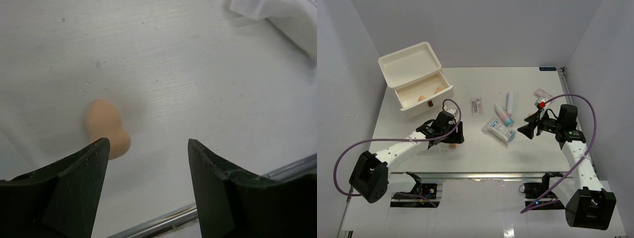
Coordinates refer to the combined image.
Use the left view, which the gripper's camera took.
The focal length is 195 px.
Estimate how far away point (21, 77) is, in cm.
16.7
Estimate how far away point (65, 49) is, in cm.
17.0
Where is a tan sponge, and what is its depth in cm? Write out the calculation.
Pixel: (106, 128)
Opposite edges: (94, 101), (118, 157)
Apparent size = √((118 - 94)² + (157 - 101)²) = 61 px
True size ≈ 5.6 cm
Depth = focal length × true size / apparent size = 195 × 5.6 / 61 = 17.9 cm
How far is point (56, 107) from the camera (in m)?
0.18
